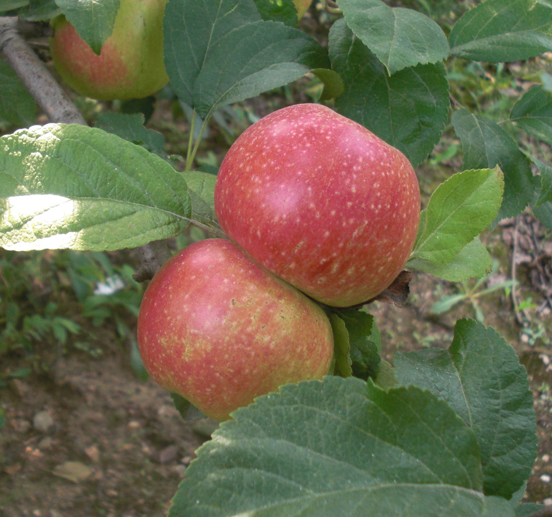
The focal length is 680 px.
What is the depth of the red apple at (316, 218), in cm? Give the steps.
Opposite edges: (231, 146), (406, 262)
Physical size ≈ 6.9 cm
Size in the image = √((406 - 231)² + (262 - 146)²) = 210 px
Distance = focal length · physical size / size in the image = 680 · 6.9 / 210 = 22.3 cm
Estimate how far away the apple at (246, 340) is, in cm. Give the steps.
Opposite edges: (164, 264), (320, 378)
Physical size ≈ 6.5 cm
Size in the image = √((320 - 164)² + (378 - 264)²) = 193 px
Distance = focal length · physical size / size in the image = 680 · 6.5 / 193 = 22.9 cm
